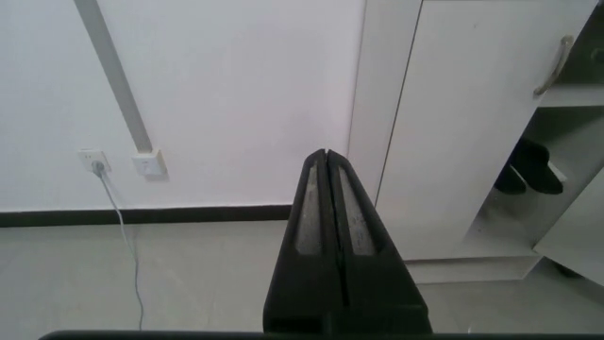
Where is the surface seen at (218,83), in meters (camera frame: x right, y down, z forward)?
(-0.173, -0.191, 0.649)

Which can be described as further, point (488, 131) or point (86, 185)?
point (86, 185)

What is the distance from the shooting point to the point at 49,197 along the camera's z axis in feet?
2.682

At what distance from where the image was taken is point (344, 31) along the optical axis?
600mm

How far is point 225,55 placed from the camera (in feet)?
2.014

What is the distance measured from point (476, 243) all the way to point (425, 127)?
439mm

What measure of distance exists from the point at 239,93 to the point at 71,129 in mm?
397

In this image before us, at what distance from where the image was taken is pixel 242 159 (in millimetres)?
776

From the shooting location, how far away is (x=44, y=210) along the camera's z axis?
84.3 cm

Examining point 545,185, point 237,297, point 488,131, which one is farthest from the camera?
point 237,297

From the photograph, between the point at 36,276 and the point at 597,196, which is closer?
the point at 597,196

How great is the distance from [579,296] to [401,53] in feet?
2.799

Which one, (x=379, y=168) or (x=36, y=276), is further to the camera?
(x=36, y=276)

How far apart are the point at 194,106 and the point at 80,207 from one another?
0.476 m

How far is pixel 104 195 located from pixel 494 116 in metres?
0.907

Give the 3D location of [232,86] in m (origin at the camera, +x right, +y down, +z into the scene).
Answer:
(-0.144, -0.187, 0.655)

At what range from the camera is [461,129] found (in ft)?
1.545

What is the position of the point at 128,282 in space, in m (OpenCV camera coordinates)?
(-0.436, 0.276, 0.776)

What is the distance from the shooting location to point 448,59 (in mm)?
397

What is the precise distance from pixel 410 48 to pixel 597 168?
466 millimetres

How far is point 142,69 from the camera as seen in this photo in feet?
2.037

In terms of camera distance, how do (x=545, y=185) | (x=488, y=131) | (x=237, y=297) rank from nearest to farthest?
(x=488, y=131), (x=545, y=185), (x=237, y=297)

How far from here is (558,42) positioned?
15.54 inches
